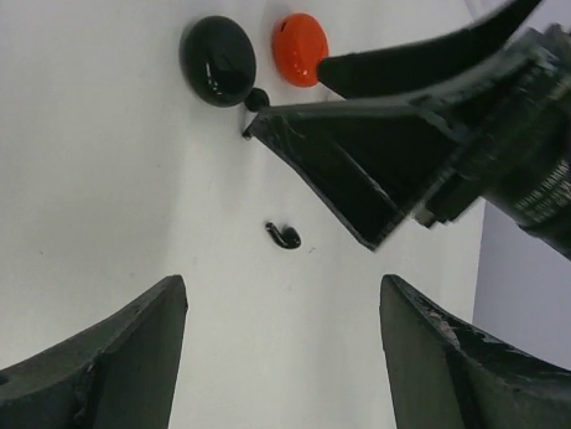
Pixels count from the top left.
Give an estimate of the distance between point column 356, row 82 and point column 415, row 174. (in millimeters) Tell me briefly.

It's about 112 mm.

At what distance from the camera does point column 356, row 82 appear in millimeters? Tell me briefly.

Point column 356, row 82 sits about 287 mm away.

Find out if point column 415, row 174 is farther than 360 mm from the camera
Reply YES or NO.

NO

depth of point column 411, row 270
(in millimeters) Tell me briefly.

Maybe 553 mm.

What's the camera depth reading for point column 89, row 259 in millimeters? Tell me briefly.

The depth is 226 mm.

